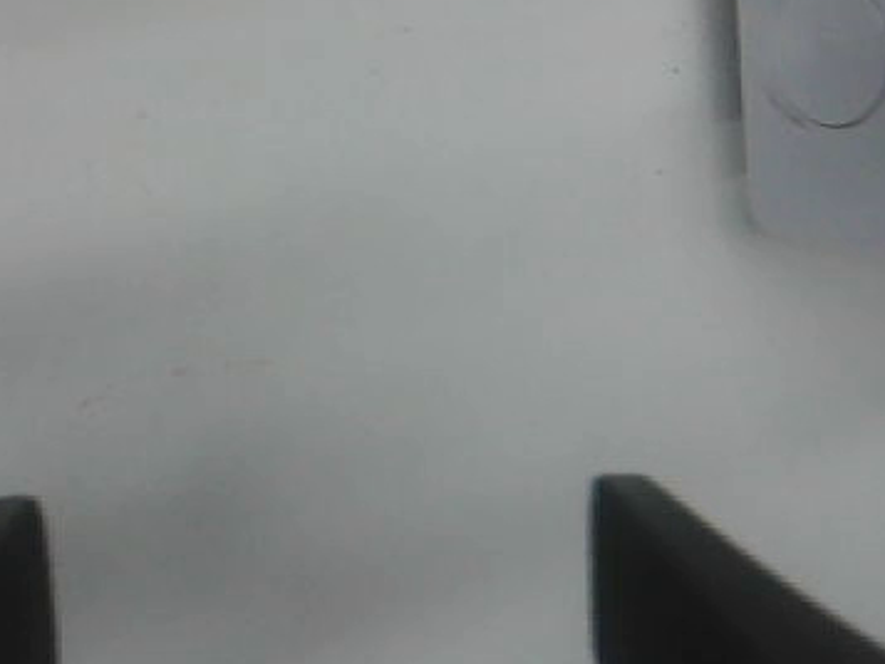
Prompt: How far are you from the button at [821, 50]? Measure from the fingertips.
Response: That's about 20.7cm.

